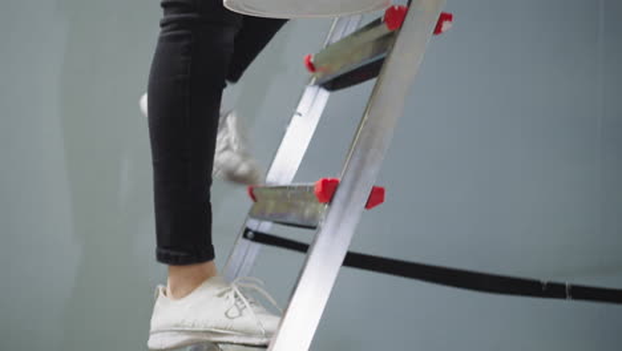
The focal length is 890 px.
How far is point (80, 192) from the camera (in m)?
2.098
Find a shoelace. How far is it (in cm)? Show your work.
Location: (247, 301)
Opposite edges: (230, 283), (282, 313)
Span in the image = √((282 - 230)² + (313 - 283)²) = 60 px
Actual span ≈ 8.9 cm
Distance = focal length · actual span / span in the image = 890 · 8.9 / 60 = 132.0 cm
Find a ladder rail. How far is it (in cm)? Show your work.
Location: (287, 153)
Opposite edges: (231, 278), (351, 17)
Span in the image = √((351 - 231)² + (278 - 17)²) = 287 px
Actual span ≈ 54.7 cm
Distance = focal length · actual span / span in the image = 890 · 54.7 / 287 = 169.6 cm
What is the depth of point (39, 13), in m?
2.085
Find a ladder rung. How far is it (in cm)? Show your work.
Location: (362, 51)
Opposite edges: (314, 77), (445, 12)
Span in the image = √((445 - 314)² + (77 - 12)²) = 146 px
Actual span ≈ 25.0 cm
Distance = focal length · actual span / span in the image = 890 · 25.0 / 146 = 152.4 cm
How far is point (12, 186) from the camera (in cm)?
205.1
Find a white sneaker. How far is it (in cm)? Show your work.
Location: (229, 150)
Opposite edges: (144, 95), (261, 180)
Span in the image = √((261 - 144)² + (180 - 95)²) = 145 px
Actual span ≈ 27.5 cm
Distance = focal length · actual span / span in the image = 890 · 27.5 / 145 = 168.8 cm
